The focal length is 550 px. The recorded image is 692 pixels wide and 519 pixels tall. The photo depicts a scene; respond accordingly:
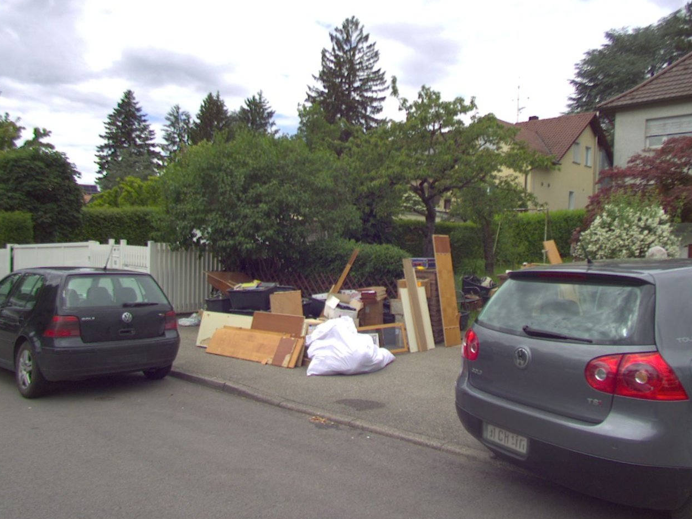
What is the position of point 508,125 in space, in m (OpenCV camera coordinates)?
(4.10, -3.30, 14.02)

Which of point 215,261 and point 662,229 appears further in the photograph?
point 215,261

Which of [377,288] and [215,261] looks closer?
[377,288]

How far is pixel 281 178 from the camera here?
10.7m

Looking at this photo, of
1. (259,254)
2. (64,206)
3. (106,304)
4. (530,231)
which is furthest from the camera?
(64,206)

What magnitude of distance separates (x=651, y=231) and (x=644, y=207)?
0.57 meters

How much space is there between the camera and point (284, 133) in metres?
11.7

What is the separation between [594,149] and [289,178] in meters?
35.4

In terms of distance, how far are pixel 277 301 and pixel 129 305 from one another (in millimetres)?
2544

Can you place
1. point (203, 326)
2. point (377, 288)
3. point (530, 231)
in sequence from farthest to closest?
point (530, 231)
point (377, 288)
point (203, 326)

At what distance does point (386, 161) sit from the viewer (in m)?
13.1

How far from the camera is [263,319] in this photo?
8023mm

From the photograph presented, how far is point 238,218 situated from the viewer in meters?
10.4

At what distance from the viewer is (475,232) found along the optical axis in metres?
21.8

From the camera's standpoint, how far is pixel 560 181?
119 feet

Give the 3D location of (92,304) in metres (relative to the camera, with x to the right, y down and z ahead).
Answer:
(-2.76, 0.47, 5.96)

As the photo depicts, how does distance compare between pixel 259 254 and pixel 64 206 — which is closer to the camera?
pixel 259 254

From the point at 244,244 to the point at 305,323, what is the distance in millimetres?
2883

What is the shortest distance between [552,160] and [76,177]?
2561 cm

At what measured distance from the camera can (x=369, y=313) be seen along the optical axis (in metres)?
8.14

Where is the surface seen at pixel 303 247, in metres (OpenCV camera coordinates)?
(-0.82, -0.22, 10.67)

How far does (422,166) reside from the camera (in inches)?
497

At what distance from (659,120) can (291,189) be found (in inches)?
810
